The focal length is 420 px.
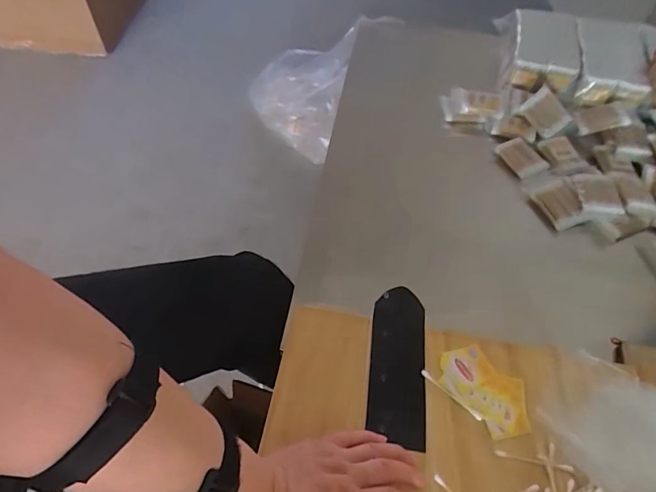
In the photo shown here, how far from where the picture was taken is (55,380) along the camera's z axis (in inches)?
7.97

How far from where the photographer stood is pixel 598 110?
2.445 feet

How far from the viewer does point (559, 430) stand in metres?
0.427

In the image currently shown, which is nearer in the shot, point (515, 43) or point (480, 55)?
point (515, 43)

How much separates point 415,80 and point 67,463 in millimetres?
1113

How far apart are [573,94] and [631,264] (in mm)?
333

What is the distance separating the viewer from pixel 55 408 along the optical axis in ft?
0.669

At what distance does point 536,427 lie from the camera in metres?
0.429

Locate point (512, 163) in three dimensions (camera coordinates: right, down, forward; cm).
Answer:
(31.1, -13.9, 71.0)

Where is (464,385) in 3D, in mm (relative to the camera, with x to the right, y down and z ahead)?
(146, 149, 447)

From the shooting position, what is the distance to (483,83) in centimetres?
102.9

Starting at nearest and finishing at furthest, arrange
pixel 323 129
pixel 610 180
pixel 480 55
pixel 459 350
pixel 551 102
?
1. pixel 459 350
2. pixel 610 180
3. pixel 551 102
4. pixel 480 55
5. pixel 323 129

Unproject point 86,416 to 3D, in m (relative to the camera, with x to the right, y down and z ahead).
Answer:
(-0.124, 0.087, 0.215)

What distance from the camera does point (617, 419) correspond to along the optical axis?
424 mm

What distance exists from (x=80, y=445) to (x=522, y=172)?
2.279 ft

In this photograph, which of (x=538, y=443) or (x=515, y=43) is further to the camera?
(x=515, y=43)

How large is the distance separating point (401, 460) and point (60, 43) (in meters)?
1.662

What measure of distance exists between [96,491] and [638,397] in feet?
1.606

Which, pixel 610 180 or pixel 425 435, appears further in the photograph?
pixel 610 180

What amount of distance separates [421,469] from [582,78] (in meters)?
0.706

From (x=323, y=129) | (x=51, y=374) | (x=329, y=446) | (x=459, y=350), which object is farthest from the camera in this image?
(x=323, y=129)

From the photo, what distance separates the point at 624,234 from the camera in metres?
0.626

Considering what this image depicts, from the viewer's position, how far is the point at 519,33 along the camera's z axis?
79.8 centimetres
